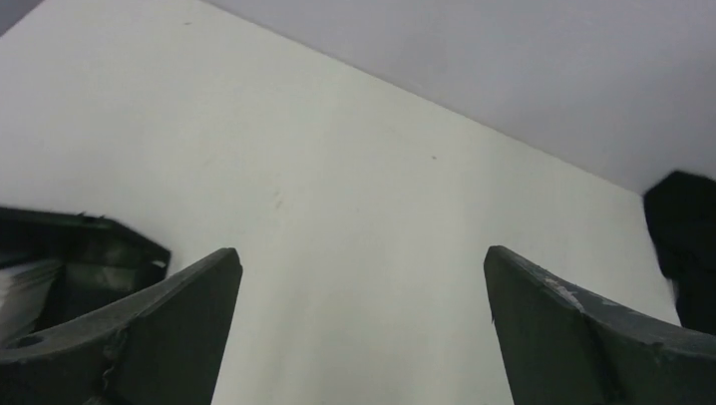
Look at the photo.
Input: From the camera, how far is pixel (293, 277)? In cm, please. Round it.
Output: 44 centimeters
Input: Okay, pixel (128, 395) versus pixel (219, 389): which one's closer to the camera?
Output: pixel (128, 395)
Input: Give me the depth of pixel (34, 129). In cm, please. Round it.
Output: 43 centimeters
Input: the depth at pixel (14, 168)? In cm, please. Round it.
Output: 40 centimeters
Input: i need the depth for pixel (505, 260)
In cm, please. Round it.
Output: 13 centimeters
